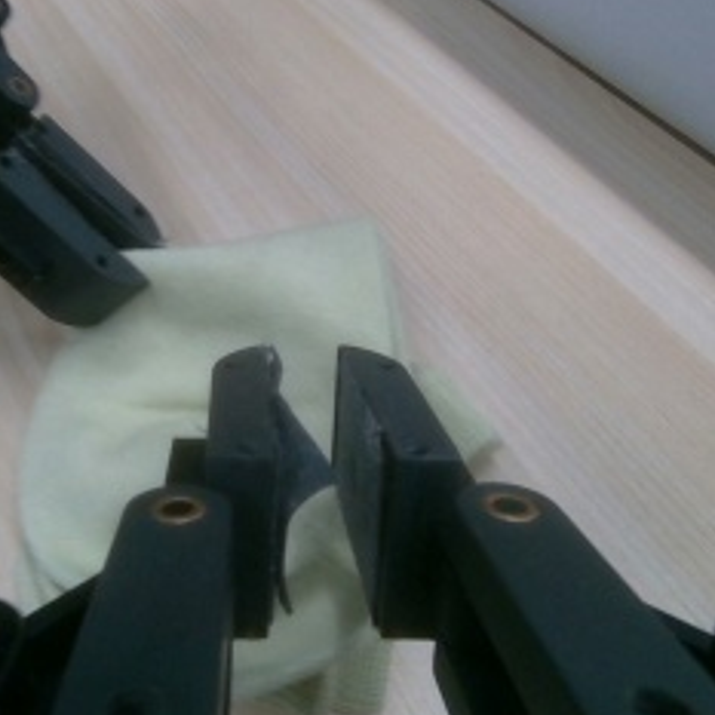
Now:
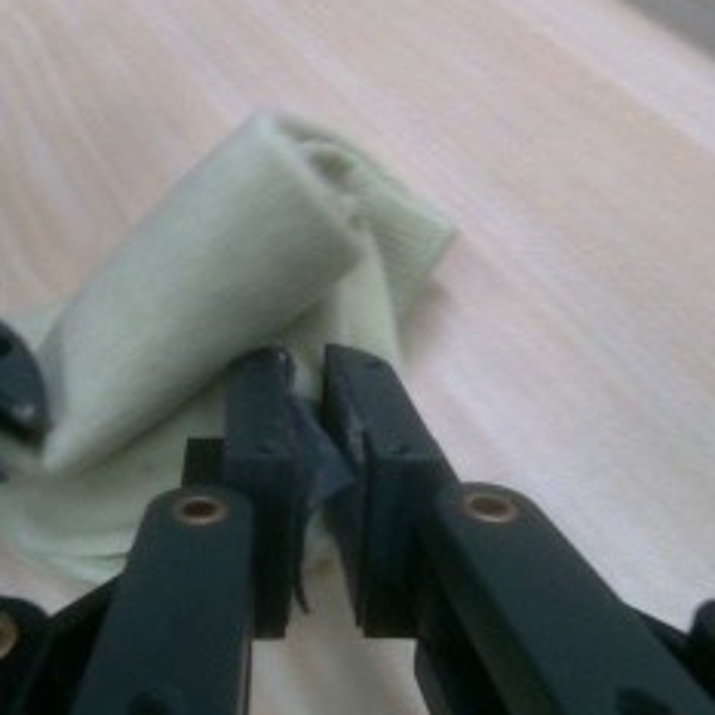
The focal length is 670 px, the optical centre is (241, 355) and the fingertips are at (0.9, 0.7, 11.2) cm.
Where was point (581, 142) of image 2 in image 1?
[531, 280]
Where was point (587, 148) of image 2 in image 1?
[536, 286]
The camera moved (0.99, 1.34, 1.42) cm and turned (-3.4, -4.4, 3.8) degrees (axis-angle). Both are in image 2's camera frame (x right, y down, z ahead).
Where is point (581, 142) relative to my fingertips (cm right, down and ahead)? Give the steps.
In image 1: (531, 280)
Lens distortion: small
With the camera's turn undone = (531, 280) rotated by (3.4, 4.4, -3.8) degrees = (590, 214)
Shift in y = 214 - 142 = 72 px
Pixels from centre = 214 - 355 = -141 px
Depth = (focal length · move down - pixels from centre · move ahead) / shift = (670 · 1.34 - (-141) · 1.42) / 72 = (897.8 - (-200.22)) / 72 = 1098.02 / 72 = 15.3 cm
Right of the camera = (x - centre x) · depth / focal length = (581 - 241) · 15.3 / 670 = 7.8 cm
Down from the camera = (y - centre y) · depth / focal length = (142 - 355) · 15.3 / 670 = -4.9 cm
Offset = (right, down, depth) - fingertips = (7.8, -4.9, 15.3) - (0.9, 0.7, 11.2) = (6.9, -5.6, 4.1) cm
Between the fingers? no
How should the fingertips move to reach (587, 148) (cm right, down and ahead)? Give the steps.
In image 1: (536, 286)
Lens distortion: small
With the camera's turn undone = (536, 286) rotated by (3.4, 4.4, -3.8) degrees = (596, 220)
Shift in y = 220 - 148 = 72 px
Pixels from centre = 220 - 355 = -135 px
Depth = (focal length · move down - pixels from centre · move ahead) / shift = (670 · 1.34 - (-135) · 1.42) / 72 = (897.8 - (-191.7)) / 72 = 1089.5 / 72 = 15.1 cm
Right of the camera = (x - centre x) · depth / focal length = (587 - 241) · 15.1 / 670 = 7.8 cm
Down from the camera = (y - centre y) · depth / focal length = (148 - 355) · 15.1 / 670 = -4.7 cm
Offset = (right, down, depth) - fingertips = (7.8, -4.7, 15.1) - (0.9, 0.7, 11.2) = (6.9, -5.4, 3.9) cm
Between the fingers? no
